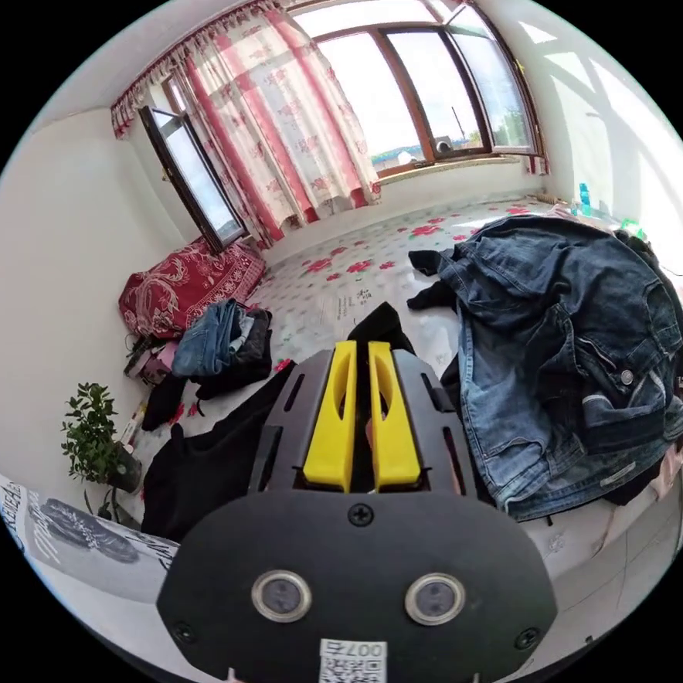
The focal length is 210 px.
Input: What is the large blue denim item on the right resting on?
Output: It is resting on a broad, raised surface with a pale covering printed with red flowers.
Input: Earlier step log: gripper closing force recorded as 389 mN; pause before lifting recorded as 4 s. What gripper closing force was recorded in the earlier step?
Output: The recorded gripper closing force was 389 mN.
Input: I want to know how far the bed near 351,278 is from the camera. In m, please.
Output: 1.28 m
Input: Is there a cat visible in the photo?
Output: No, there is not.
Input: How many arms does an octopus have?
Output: An octopus has eight arms.
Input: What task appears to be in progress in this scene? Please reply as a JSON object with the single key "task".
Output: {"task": "sorting or tidying clothes"}
